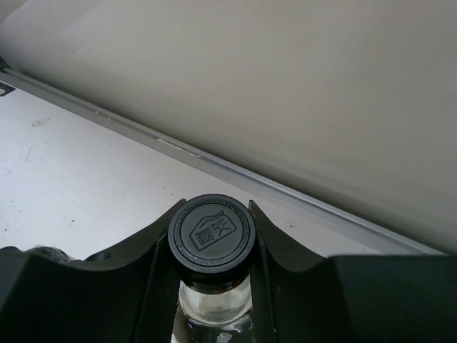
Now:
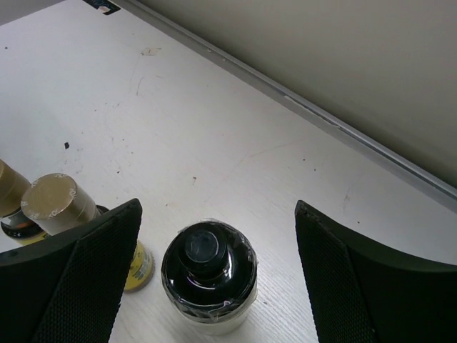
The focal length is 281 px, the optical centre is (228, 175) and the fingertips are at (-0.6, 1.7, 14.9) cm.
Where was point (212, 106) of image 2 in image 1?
[92, 159]
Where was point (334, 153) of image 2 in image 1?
[189, 178]
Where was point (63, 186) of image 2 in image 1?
out of view
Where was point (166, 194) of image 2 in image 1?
[48, 239]
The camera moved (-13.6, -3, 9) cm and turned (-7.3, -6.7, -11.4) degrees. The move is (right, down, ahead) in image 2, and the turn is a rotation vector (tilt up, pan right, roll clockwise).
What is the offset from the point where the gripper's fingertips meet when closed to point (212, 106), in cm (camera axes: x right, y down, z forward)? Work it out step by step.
Match in image 1: (92, 159)
Lens distortion: small
Without the rotation = (92, 159) rotated by (7.3, 6.7, 11.4) degrees = (137, 102)
Parallax in x = 137 − 212 = -75 px
Pixels from centre = 137 − 228 = -91 px
Depth = (focal length × move right − pixels from centre × move ahead) / parallax = (281 × (-13.6) − (-91) × 9) / (-75) = (-3821.6 − (-819)) / (-75) = -3002.6 / (-75) = 40.0 cm
Right of the camera = (x − centre x) × depth / focal length = (212 − 228) × 40.0 / 281 = -2.3 cm
Down from the camera = (y − centre y) × depth / focal length = (106 − 175) × 40.0 / 281 = -9.8 cm
Offset = (right, down, depth) − fingertips = (-2.3, -9.8, 40.0) − (-0.6, 1.7, 14.9) = (-1.7, -11.5, 25.1) cm
Would closing now pinch that exact spot? no
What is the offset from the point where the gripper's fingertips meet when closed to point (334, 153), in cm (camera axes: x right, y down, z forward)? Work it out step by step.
Match in image 1: (189, 178)
Lens distortion: small
Without the rotation = (189, 178) rotated by (7.3, 6.7, 11.4) degrees = (225, 138)
Parallax in x = 225 − 334 = -109 px
Pixels from centre = 225 − 228 = -3 px
Depth = (focal length × move right − pixels from centre × move ahead) / parallax = (281 × (-13.6) − (-3) × 9) / (-109) = (-3821.6 − (-27)) / (-109) = -3794.6 / (-109) = 34.8 cm
Right of the camera = (x − centre x) × depth / focal length = (334 − 228) × 34.8 / 281 = 13.1 cm
Down from the camera = (y − centre y) × depth / focal length = (153 − 175) × 34.8 / 281 = -2.7 cm
Offset = (right, down, depth) − fingertips = (13.1, -2.7, 34.8) − (-0.6, 1.7, 14.9) = (13.7, -4.4, 19.9) cm
Would closing now pinch that exact spot? no
